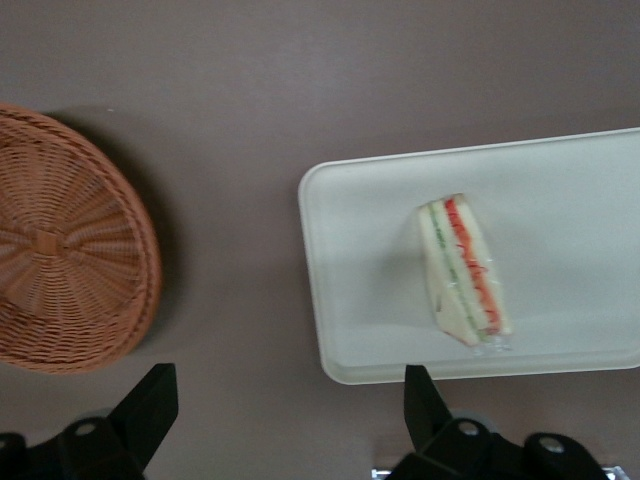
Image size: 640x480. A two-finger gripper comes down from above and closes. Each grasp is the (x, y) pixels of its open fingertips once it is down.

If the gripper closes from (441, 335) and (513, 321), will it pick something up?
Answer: Yes

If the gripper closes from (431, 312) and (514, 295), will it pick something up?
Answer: Yes

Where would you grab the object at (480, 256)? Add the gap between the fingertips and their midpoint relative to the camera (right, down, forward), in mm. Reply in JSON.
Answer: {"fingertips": [[424, 302], [520, 278]], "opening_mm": 87, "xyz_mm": [136, 42, 355]}

